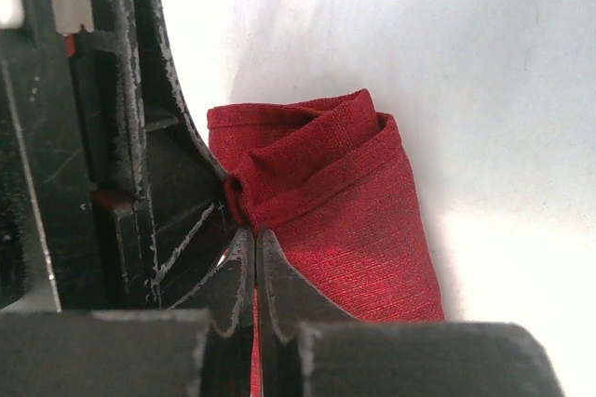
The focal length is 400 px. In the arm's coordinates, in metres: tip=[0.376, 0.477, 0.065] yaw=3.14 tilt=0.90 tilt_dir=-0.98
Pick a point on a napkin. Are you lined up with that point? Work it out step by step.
Napkin: at (337, 210)
Spot straight below the gripper: (256, 237)
Offset right in the image ≈ 0.025 m
Offset up in the image ≈ 0.011 m
Image right, in the arm's axes = (cos(yaw), sin(yaw)) = (cos(3.14), sin(3.14)) = (-1.000, 0.002)
Image up, in the arm's axes = (-sin(yaw), cos(yaw)) = (-0.002, -1.000)
Move = offset right × image right + offset up × image up = 0.025 × (-1.000, 0.002) + 0.011 × (-0.002, -1.000) = (-0.025, -0.011) m
Goal = tip + move = (0.376, 0.477) + (-0.025, -0.011) = (0.351, 0.466) m
Length of the move = √((-0.025)² + (-0.011)²) = 0.027 m
Lined up (within 0.02 m)? 0.027 ≥ 0.02, so no
